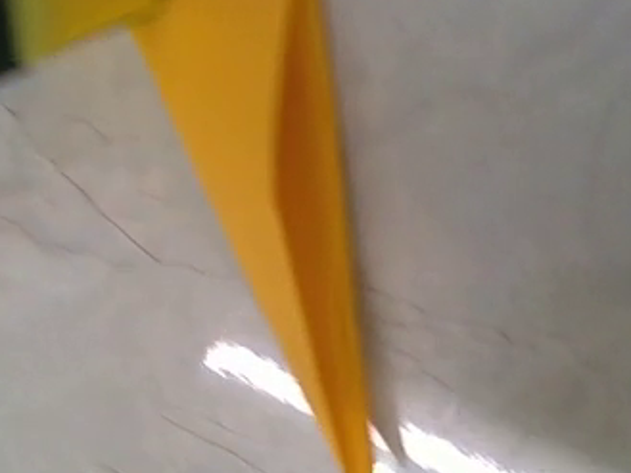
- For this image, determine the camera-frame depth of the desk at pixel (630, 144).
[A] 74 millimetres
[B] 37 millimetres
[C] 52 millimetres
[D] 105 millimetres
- [D]
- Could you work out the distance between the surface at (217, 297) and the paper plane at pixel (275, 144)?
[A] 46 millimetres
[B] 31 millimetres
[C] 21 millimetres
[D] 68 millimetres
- [B]
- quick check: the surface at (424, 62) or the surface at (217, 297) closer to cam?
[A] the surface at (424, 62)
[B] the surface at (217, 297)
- [A]
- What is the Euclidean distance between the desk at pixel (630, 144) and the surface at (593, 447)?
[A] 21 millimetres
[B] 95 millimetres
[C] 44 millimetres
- [C]
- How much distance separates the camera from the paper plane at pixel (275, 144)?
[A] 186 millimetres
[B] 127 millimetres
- [B]
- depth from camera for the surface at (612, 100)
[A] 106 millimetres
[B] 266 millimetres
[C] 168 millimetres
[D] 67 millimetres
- [A]
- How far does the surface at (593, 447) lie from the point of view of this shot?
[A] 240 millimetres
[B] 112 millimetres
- [B]
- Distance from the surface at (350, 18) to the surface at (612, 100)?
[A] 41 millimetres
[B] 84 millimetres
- [A]
